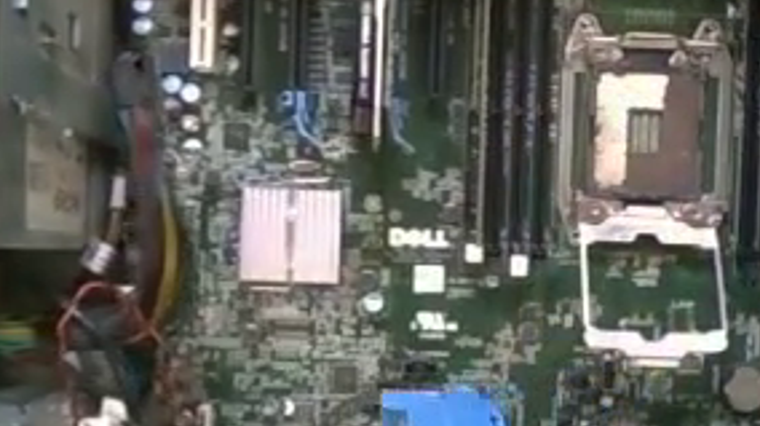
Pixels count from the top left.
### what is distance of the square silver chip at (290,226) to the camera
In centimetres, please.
46.9 cm.

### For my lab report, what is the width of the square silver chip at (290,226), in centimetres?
Looks like 4.4 cm.

